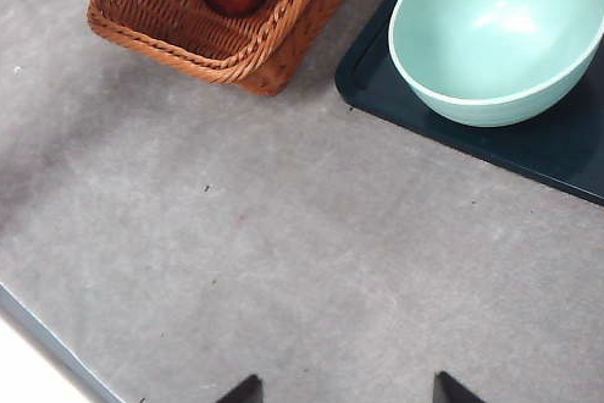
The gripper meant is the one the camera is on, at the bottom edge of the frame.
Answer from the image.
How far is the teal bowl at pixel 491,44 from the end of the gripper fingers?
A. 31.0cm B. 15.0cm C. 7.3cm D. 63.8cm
A. 31.0cm
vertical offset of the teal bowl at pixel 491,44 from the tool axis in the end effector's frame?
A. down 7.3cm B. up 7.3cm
B. up 7.3cm
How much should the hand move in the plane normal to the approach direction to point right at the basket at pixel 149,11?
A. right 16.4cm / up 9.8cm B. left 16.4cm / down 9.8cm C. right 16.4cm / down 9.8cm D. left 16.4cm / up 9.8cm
D. left 16.4cm / up 9.8cm
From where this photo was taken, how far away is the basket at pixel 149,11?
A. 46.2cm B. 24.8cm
A. 46.2cm
